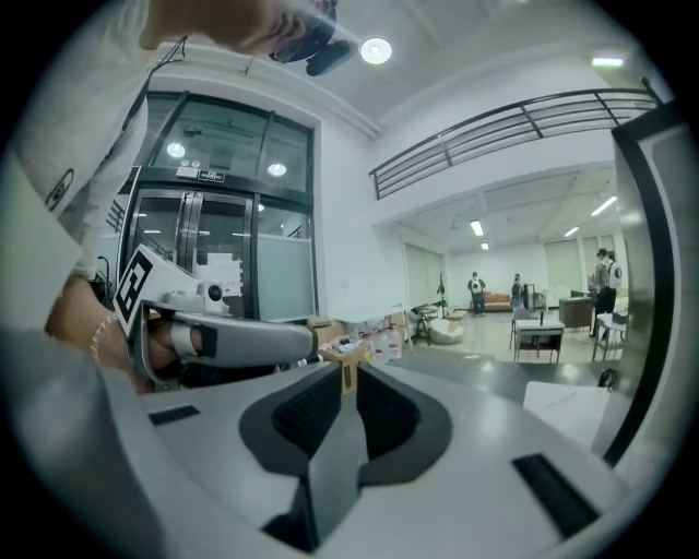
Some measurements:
What distance is the spot at pixel (366,187) from the camera at, in feet?

10.7 feet.

The spot at pixel (203,277) vs the spot at pixel (376,195): is the first one farther from the camera? (Y/N)

N.

Compared with the spot at pixel (471,250), is the spot at pixel (401,292) closer to the camera? (Y/N)

Y.

The spot at pixel (440,204) — depth, in feet?

7.8 feet.

